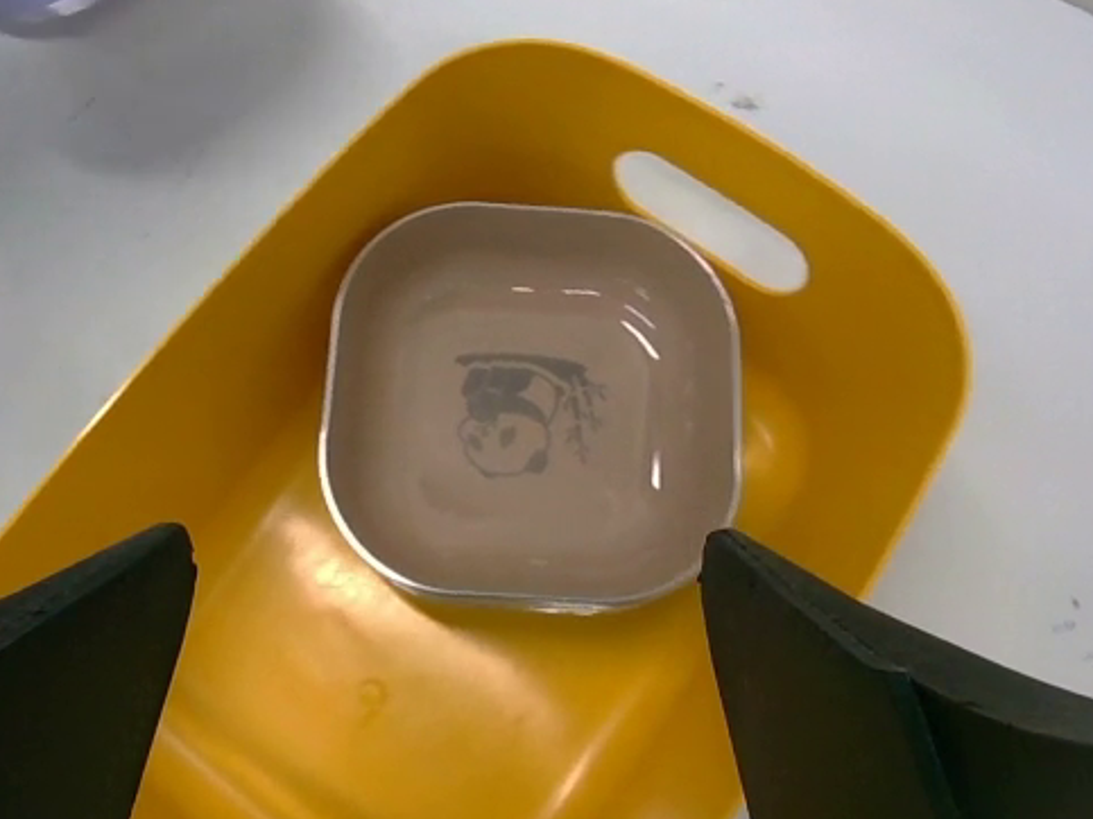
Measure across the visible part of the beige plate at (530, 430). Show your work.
Actual size: about 14.4 cm
Opposite edges: (327, 394), (738, 420)
Size in the image = sqrt((738 - 327)^2 + (420 - 394)^2) = 412 px
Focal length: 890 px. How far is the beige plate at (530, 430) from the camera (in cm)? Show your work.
Depth = focal length * actual size / size in the image = 890 * 14.4 / 412 = 31.1 cm
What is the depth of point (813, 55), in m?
0.437
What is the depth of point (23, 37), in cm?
43.7
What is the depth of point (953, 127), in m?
0.426
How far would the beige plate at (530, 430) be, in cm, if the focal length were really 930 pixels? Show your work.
Depth = focal length * actual size / size in the image = 930 * 14.4 / 412 = 32.5 cm
